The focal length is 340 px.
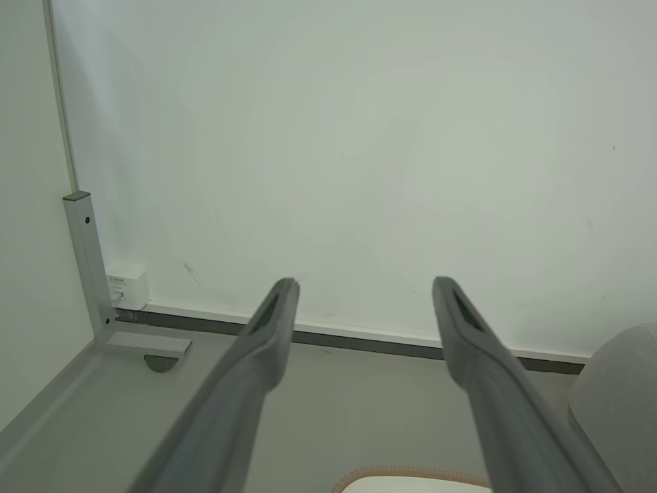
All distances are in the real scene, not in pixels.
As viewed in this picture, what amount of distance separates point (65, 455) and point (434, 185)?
842 mm

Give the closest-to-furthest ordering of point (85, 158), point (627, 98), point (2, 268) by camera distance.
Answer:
point (2, 268) → point (627, 98) → point (85, 158)

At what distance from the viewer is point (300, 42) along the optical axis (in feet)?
2.01

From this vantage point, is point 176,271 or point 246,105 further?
point 176,271

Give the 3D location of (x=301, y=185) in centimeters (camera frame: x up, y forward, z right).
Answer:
(12.9, 71.6, -5.5)

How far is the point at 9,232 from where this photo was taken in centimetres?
49.6

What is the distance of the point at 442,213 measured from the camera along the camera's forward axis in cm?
71.6

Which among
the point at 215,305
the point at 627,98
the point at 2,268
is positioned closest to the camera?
the point at 2,268

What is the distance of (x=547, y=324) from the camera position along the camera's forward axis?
812 mm

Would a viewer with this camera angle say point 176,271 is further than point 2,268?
Yes

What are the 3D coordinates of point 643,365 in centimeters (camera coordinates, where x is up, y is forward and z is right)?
(-20.0, 49.0, 52.7)

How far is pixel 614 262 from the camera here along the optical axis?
72.6 centimetres

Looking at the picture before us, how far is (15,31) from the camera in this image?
464 mm

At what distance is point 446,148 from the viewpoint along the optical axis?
0.66 m

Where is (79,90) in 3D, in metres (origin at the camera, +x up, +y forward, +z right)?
(0.301, 0.674, -0.478)

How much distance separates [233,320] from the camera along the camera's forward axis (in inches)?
33.54

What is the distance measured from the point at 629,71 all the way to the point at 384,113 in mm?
470

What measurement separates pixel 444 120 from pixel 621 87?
34.4 cm

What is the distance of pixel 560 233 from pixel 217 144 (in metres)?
0.77

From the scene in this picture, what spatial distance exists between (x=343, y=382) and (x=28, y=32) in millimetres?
825

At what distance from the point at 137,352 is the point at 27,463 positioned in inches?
9.53

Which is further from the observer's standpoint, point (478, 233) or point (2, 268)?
point (478, 233)

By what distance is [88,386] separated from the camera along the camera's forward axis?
0.70 m
